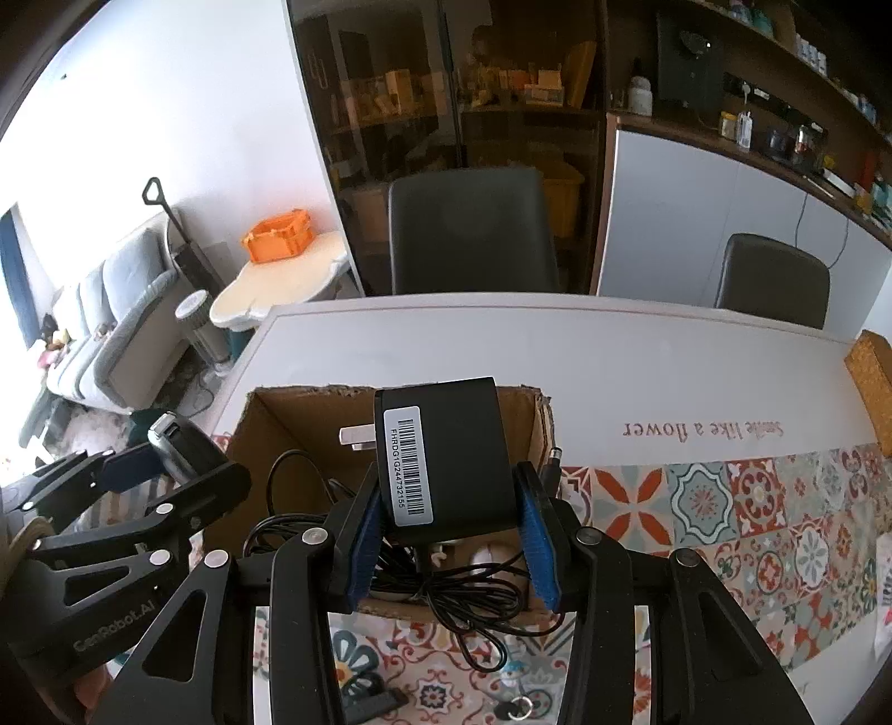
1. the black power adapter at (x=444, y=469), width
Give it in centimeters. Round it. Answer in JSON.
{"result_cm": 4}
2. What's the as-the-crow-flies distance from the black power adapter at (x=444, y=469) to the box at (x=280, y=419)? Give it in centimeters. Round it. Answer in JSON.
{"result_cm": 24}
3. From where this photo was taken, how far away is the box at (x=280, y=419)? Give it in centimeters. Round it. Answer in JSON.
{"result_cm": 28}
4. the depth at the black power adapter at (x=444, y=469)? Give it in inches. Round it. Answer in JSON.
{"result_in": 4}
